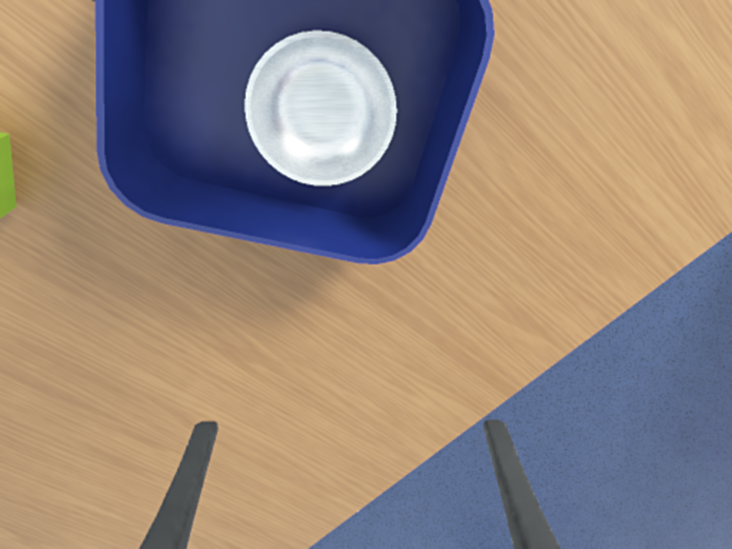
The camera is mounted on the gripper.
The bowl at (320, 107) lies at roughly 31.6 centimetres from the camera.
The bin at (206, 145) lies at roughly 32.8 centimetres from the camera.
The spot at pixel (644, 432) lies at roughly 186.1 centimetres from the camera.
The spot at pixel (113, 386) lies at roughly 43.3 centimetres from the camera.
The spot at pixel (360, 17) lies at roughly 29.5 centimetres from the camera.
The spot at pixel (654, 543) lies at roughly 223.5 centimetres from the camera.
